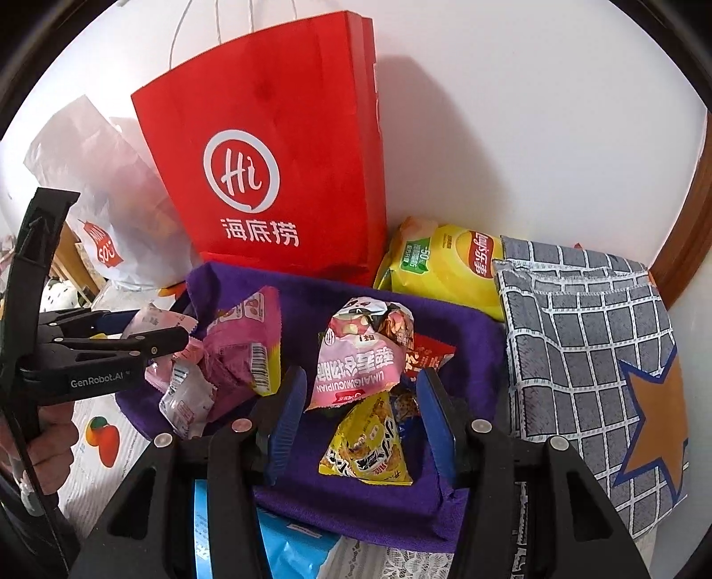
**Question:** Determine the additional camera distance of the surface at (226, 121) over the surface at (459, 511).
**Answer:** 1.2in

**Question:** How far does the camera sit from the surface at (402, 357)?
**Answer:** 6.0in

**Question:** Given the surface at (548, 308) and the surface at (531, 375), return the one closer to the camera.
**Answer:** the surface at (531, 375)

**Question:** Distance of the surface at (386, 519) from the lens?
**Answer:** 6.0in

